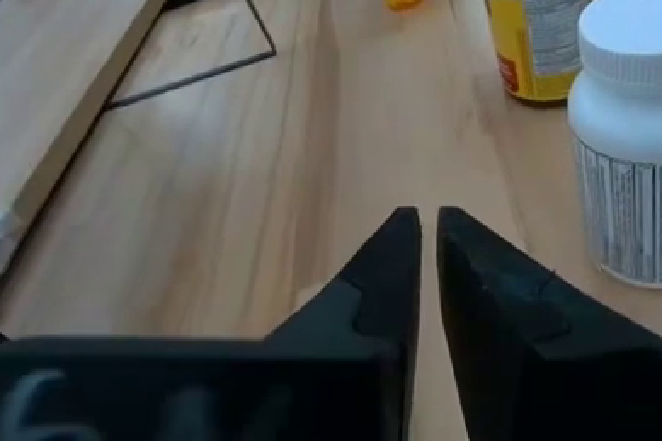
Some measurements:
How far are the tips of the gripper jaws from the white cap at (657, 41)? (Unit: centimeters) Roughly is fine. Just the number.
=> 13
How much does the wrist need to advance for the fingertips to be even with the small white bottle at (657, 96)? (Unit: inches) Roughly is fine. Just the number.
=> 4
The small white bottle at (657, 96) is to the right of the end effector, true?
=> yes
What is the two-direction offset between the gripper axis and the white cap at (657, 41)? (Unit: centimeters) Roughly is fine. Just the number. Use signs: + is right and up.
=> (8, 2)
